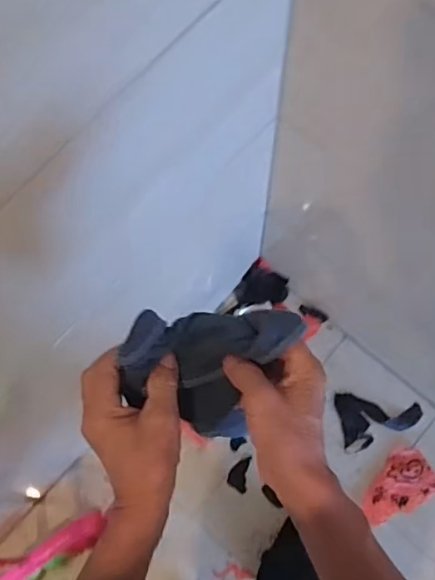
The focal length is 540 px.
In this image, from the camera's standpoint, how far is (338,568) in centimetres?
35.1

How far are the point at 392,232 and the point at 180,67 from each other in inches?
26.50

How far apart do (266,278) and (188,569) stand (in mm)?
750

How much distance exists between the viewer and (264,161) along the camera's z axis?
103.9 centimetres

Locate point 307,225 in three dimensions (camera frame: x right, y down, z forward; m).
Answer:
(0.212, -0.144, 1.307)

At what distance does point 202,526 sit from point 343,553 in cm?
93.6

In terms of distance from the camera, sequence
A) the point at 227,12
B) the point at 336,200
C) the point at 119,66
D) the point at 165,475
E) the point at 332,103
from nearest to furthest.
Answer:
the point at 165,475
the point at 119,66
the point at 227,12
the point at 332,103
the point at 336,200

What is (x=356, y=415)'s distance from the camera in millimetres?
1333

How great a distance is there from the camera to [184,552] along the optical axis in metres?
1.177

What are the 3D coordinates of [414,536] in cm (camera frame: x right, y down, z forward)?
(45.9, 57.0, 117.6)

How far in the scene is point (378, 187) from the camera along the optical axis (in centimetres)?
113.3

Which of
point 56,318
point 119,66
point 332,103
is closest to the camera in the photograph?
point 119,66

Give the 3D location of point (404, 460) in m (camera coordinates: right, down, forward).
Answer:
(0.451, 0.410, 1.247)

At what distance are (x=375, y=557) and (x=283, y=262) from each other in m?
1.093

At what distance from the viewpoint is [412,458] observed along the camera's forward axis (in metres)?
1.250

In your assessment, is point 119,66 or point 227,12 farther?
point 227,12

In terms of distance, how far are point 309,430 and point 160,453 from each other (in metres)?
0.109

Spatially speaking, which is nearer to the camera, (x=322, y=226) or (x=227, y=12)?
(x=227, y=12)

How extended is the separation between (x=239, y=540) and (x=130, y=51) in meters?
1.018

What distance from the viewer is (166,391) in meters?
0.412

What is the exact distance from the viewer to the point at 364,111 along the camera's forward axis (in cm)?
107.8

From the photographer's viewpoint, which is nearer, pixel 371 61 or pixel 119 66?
pixel 119 66

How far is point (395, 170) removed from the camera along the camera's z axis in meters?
1.090
